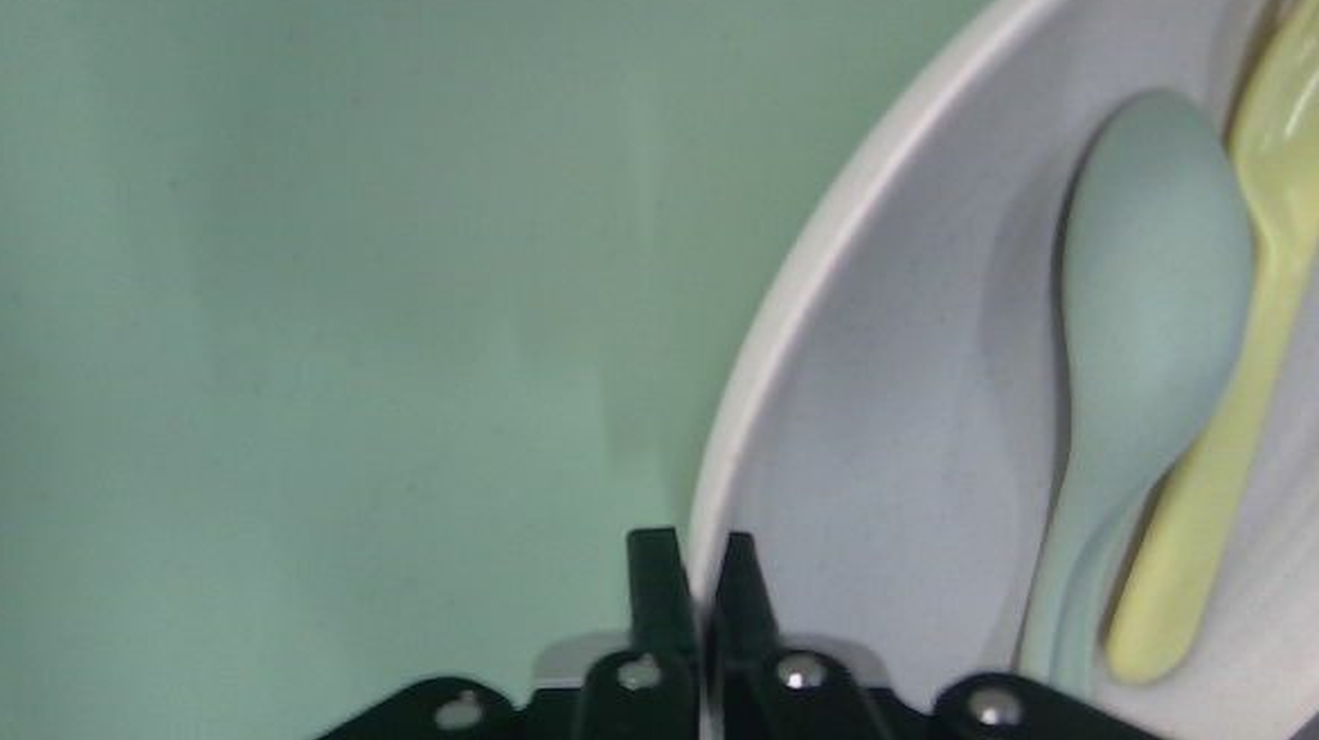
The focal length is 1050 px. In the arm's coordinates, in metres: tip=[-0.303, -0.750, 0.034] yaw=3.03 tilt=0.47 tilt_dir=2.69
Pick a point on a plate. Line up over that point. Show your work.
Plate: at (885, 444)
Spot straight below the gripper: (614, 509)
Error right in the picture ≈ 0.046 m
Error up in the picture ≈ 0.009 m
Picture right, in the arm's axes = (cos(yaw), sin(yaw)) = (cos(3.03), sin(3.03)) = (-0.994, 0.111)
Picture up, in the arm's axes = (-sin(yaw), cos(yaw)) = (-0.111, -0.994)
Move = error right · picture right + error up · picture up = 0.046 · (-0.994, 0.111) + 0.009 · (-0.111, -0.994) = (-0.047, -0.004) m
Target = tip + move = (-0.303, -0.750) + (-0.047, -0.004) = (-0.350, -0.754) m
Distance to move = √((-0.047)² + (-0.004)²) = 0.047 m
Lined up before the move (within 0.02 m)? 0.047 ≥ 0.02, so no
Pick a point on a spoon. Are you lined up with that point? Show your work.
Spoon: at (1155, 271)
Spot straight below the gripper: (614, 509)
Error right in the picture ≈ 0.092 m
Error up in the picture ≈ 0.038 m
Picture right, in the arm's axes = (cos(yaw), sin(yaw)) = (cos(3.03), sin(3.03)) = (-0.994, 0.111)
Picture up, in the arm's axes = (-sin(yaw), cos(yaw)) = (-0.111, -0.994)
Move = error right · picture right + error up · picture up = 0.092 · (-0.994, 0.111) + 0.038 · (-0.111, -0.994) = (-0.096, -0.028) m
Target = tip + move = (-0.303, -0.750) + (-0.096, -0.028) = (-0.399, -0.778) m
Distance to move = √((-0.096)² + (-0.028)²) = 0.100 m
Lined up (within 0.02 m)? 0.100 ≥ 0.02, so no
